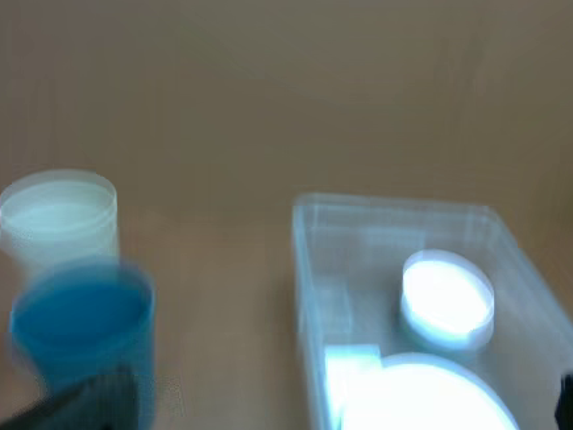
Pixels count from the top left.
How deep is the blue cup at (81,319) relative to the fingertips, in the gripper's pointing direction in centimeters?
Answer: Something like 20.4 cm.
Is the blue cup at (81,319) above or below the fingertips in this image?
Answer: The blue cup at (81,319) appears above the fingertips in the image.
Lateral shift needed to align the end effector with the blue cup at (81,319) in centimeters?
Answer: Looks like 21.6 cm left.
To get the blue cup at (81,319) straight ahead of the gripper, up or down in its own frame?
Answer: Move the gripper down.
